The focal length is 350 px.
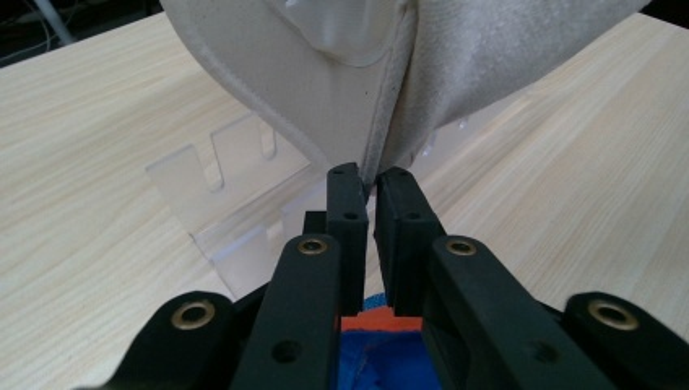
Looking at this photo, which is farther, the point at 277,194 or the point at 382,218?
the point at 277,194

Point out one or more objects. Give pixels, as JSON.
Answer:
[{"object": "clear plastic stand", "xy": [234, 202]}]

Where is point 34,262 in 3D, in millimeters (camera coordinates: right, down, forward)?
(-189, 41, 213)

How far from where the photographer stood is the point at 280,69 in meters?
0.164

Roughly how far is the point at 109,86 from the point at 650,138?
460mm

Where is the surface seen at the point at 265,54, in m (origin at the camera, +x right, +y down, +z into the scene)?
(-0.036, -0.065, 0.162)

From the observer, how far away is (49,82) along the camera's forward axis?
0.314 metres

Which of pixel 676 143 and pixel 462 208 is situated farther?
pixel 676 143

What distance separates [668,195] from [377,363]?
0.809ft

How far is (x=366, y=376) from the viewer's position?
153mm

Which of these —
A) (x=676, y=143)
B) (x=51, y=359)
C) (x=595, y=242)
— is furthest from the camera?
(x=676, y=143)

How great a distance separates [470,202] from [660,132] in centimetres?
18.7

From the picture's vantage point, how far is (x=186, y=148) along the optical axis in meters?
0.177

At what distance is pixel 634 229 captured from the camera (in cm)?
23.3

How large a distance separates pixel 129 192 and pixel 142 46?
0.187 meters

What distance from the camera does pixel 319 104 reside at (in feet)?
0.534

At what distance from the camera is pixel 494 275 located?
68 millimetres

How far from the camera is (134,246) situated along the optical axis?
0.723 ft
